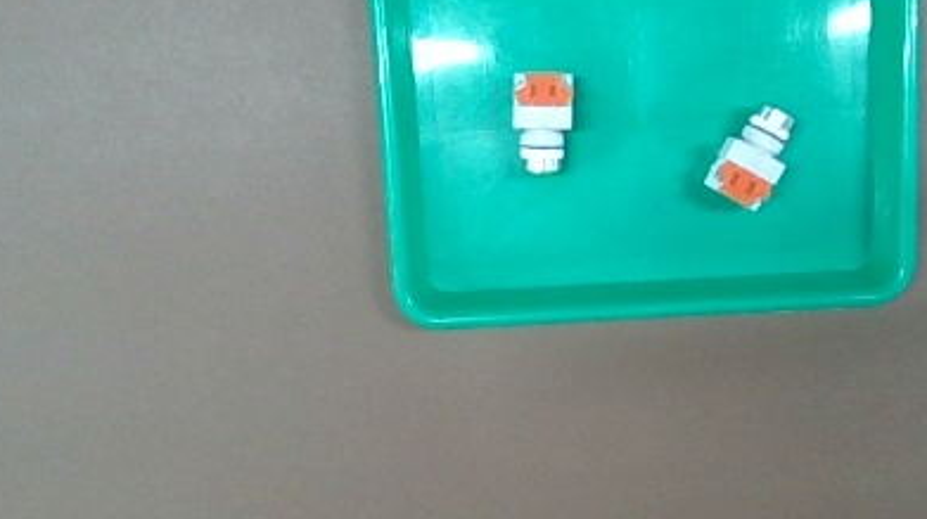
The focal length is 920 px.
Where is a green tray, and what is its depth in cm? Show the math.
Location: (691, 17)
Edges: (382, 130), (916, 97)
Apparent size = √((916 − 382)² + (130 − 97)²) = 535 px
Real size ≈ 33.5 cm
Depth = focal length × real size ÷ apparent size = 920 × 33.5 ÷ 535 = 57.6 cm
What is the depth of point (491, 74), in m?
0.59
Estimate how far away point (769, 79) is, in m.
0.59
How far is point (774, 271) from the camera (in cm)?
61.5
